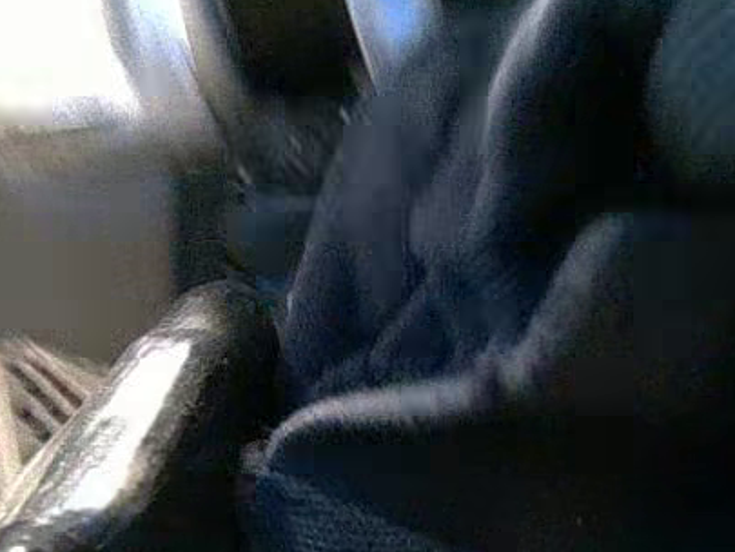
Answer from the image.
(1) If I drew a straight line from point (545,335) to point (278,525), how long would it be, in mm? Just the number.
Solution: 32
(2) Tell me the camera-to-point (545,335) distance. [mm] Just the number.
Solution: 60
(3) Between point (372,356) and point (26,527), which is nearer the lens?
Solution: point (26,527)
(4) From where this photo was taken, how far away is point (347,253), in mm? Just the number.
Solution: 88
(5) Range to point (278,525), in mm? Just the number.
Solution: 70
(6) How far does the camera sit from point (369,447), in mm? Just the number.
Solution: 69
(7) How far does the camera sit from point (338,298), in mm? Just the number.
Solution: 86
